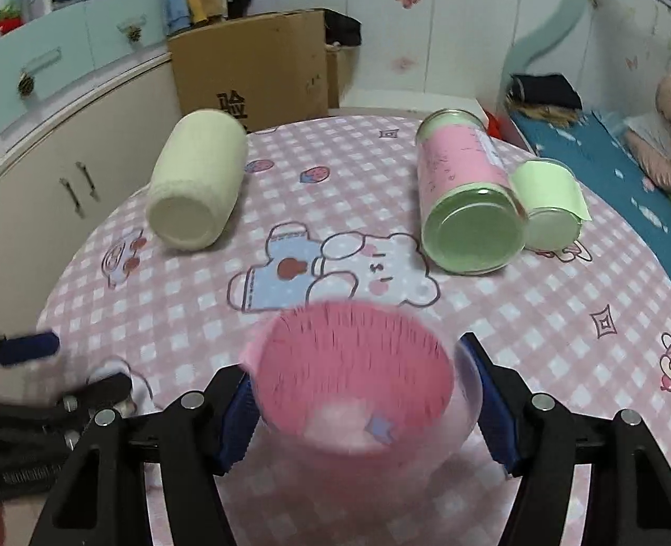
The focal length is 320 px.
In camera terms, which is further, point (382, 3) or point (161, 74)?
point (382, 3)

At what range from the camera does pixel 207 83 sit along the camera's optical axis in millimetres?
846

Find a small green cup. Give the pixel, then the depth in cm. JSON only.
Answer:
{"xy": [549, 207], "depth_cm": 17.9}

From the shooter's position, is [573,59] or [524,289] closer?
[524,289]

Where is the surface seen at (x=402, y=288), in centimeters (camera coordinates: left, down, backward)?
(-4.2, 1.0, -20.2)

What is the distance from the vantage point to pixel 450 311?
187mm

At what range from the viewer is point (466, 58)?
3.895 feet

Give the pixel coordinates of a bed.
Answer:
(646, 215)

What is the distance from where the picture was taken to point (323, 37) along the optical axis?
92.7 cm

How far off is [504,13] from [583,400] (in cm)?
159.5

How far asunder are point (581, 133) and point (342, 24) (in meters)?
1.11

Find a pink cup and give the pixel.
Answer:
(354, 387)

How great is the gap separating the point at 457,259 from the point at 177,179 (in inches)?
7.46

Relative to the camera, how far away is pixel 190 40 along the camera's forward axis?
0.73 meters

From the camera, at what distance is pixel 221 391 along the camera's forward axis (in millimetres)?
86

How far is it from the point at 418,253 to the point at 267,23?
32.72 inches

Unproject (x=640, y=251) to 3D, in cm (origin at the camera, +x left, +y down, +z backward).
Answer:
(-28.1, -1.6, -20.2)

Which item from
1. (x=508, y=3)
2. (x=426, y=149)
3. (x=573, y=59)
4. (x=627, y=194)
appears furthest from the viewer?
(x=573, y=59)

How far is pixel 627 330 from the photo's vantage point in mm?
156

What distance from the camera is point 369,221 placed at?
248mm
